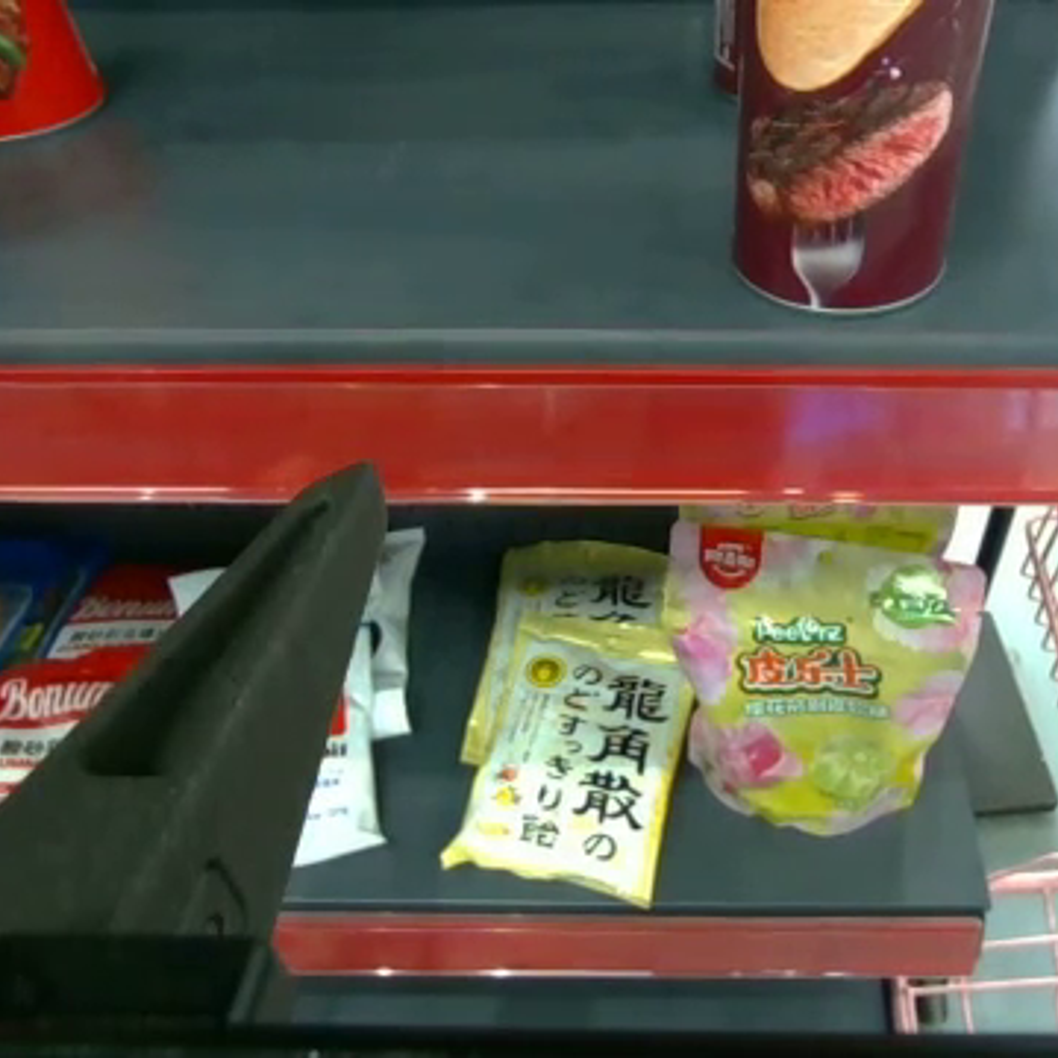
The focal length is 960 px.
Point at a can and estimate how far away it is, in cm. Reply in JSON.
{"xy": [859, 69], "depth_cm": 23.2}
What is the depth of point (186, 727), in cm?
8.4
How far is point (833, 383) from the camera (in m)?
0.271
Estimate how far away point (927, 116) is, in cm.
23.9
